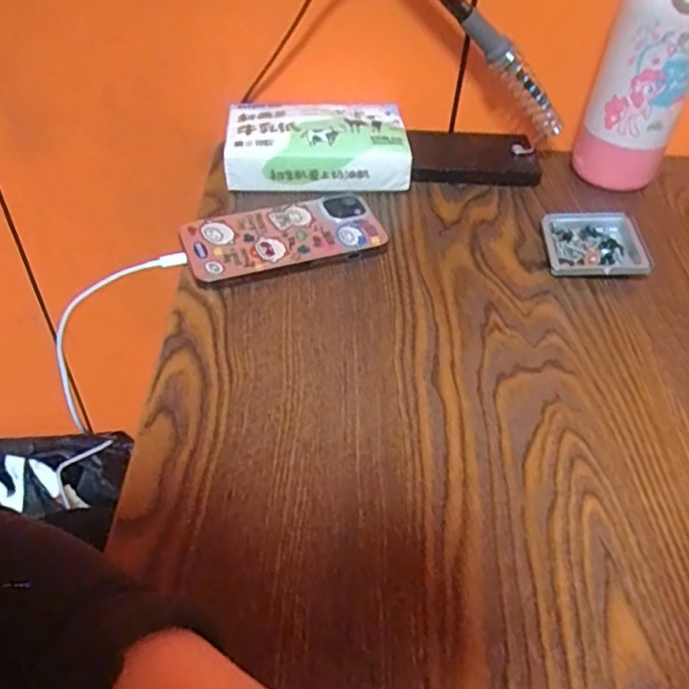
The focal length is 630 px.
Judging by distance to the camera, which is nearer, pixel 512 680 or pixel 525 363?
pixel 512 680

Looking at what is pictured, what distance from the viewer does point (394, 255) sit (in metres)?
0.44

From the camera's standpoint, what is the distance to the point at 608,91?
467 mm

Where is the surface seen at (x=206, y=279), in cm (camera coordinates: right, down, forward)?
(-9.4, -4.4, 43.0)

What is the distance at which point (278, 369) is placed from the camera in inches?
14.75

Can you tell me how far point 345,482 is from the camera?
0.33 meters

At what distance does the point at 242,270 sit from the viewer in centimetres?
42.9

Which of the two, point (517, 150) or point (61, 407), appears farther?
point (61, 407)

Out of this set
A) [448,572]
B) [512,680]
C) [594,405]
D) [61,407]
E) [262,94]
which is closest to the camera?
[512,680]

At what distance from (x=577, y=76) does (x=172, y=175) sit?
38.1 centimetres

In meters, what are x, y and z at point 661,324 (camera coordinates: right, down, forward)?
(0.212, -0.013, 0.416)

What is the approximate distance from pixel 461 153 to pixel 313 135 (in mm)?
156

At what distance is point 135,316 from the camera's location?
75.4 cm

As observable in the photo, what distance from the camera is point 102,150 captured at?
580mm

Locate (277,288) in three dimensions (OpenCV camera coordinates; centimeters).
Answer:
(-4.5, -3.8, 42.3)

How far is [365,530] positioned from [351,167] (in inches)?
10.82

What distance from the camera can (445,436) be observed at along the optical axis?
349 mm

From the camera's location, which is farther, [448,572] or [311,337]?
[311,337]

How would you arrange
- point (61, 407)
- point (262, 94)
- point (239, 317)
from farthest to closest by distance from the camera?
point (61, 407), point (262, 94), point (239, 317)

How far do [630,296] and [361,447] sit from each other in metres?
0.23

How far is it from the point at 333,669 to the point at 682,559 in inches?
6.98

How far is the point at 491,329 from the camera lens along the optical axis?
15.90 inches
